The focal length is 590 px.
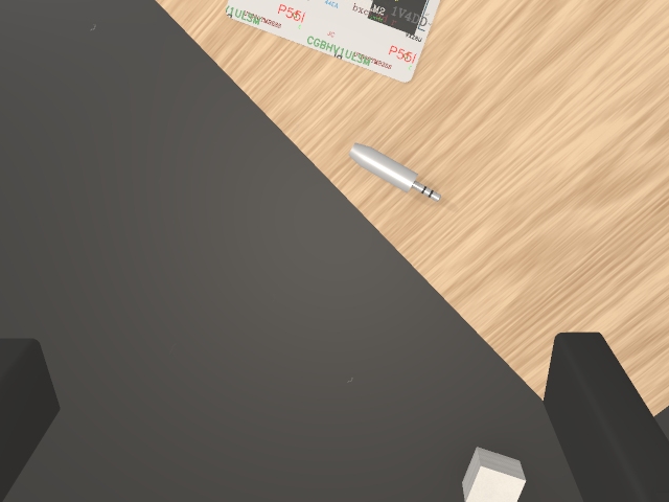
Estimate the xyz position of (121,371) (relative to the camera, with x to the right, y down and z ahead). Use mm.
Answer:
(-108, 61, 306)

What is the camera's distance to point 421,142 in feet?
0.861

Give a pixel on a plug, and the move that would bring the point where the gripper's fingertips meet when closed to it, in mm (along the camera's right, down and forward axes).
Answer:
(389,169), offset (30, -56, 152)

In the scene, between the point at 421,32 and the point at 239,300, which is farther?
the point at 239,300

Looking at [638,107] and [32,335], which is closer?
[638,107]

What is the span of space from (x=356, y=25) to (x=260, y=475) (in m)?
0.225

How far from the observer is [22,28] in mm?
274

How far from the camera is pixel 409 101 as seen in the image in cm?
25.9

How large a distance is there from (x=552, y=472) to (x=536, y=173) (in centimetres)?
14.9

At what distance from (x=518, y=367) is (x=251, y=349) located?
0.130 meters

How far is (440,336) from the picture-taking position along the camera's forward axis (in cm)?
28.1

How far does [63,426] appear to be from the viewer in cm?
31.7

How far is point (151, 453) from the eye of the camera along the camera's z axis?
315 millimetres

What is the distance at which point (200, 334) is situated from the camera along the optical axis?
0.296 m

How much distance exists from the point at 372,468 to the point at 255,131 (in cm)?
17.6

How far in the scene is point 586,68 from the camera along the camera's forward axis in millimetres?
247

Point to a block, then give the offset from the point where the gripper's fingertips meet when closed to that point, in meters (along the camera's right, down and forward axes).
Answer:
(492, 478), offset (0.081, 0.086, 0.171)

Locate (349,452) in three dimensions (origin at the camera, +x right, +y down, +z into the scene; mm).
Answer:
(8, 102, 301)

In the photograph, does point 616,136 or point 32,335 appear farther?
point 32,335
